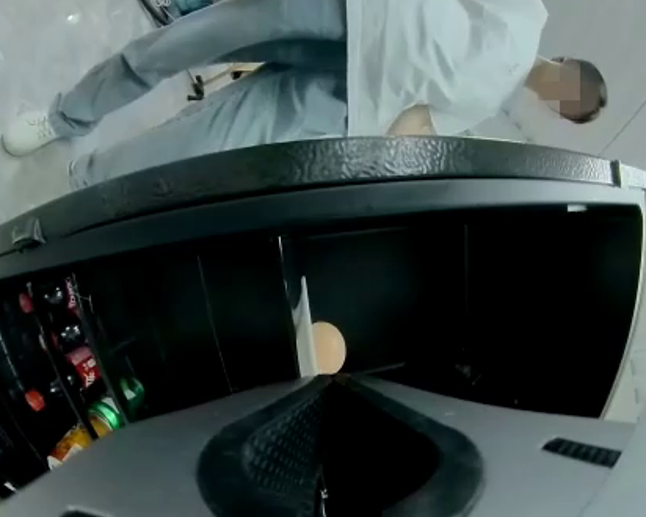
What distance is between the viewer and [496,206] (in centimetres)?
10.5

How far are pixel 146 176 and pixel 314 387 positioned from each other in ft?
0.42

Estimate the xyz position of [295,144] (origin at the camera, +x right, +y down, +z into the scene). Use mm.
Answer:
(-13, -52, 102)

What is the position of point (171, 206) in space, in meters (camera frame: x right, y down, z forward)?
(-0.072, -0.025, 0.101)

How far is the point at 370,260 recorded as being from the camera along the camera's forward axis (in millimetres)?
395

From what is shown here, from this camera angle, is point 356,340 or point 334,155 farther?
point 356,340

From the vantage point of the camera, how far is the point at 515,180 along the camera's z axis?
0.299 ft

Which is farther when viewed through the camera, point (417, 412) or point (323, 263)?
point (323, 263)

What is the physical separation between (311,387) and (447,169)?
0.11 meters

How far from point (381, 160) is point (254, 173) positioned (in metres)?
0.06

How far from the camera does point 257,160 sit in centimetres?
10.2

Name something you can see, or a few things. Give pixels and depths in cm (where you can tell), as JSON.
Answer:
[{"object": "bun", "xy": [326, 347], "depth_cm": 20.3}, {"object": "plate", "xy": [298, 323]}]

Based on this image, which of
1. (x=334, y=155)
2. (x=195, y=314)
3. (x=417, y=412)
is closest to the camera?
(x=417, y=412)

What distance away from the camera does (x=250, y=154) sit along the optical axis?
0.10 m

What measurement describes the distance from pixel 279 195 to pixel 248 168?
19mm

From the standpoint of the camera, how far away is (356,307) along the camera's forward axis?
40.5 centimetres

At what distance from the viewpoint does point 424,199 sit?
9.4 centimetres

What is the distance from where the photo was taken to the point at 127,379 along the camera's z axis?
345 millimetres
